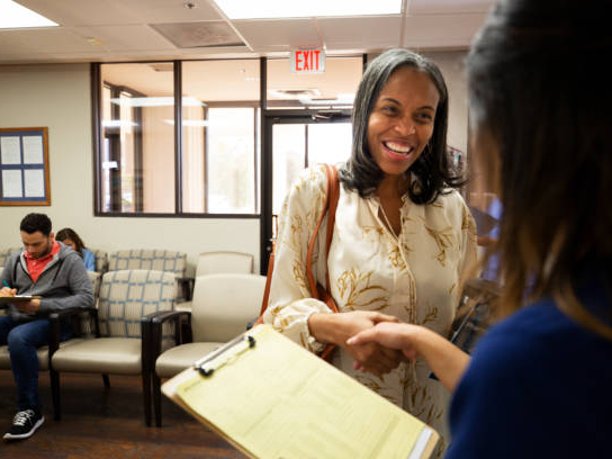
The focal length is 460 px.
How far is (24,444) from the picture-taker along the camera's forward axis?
281 centimetres

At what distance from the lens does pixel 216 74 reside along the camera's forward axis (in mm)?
5603

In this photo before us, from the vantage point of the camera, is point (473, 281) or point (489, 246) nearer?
point (489, 246)

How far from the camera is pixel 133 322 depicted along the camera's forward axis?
137 inches

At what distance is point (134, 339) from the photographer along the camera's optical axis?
11.3 ft

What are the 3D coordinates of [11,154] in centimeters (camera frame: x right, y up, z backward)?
(-377, 96, -585)

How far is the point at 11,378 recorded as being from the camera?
3.90m

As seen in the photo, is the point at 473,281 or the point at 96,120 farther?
the point at 96,120

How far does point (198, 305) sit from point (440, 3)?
3073 millimetres

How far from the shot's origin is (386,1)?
3.81 m

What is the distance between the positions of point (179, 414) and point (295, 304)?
2624 millimetres

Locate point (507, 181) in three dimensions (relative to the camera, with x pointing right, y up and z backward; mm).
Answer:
(190, 45, -435)

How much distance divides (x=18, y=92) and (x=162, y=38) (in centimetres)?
248

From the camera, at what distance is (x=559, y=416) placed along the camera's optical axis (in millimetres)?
323

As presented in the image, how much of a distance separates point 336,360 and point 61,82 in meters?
5.91

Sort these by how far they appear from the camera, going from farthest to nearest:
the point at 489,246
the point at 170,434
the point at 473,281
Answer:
1. the point at 170,434
2. the point at 473,281
3. the point at 489,246

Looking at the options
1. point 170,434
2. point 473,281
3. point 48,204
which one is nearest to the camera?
point 473,281

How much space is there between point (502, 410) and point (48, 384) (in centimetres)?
430

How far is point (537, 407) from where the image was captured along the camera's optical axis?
0.33 m

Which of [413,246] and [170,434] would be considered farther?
[170,434]

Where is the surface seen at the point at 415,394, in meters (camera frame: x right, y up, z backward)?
(0.27, -0.41, -1.14)

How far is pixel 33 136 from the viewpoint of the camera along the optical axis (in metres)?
5.78

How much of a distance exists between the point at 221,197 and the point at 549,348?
5.51 m
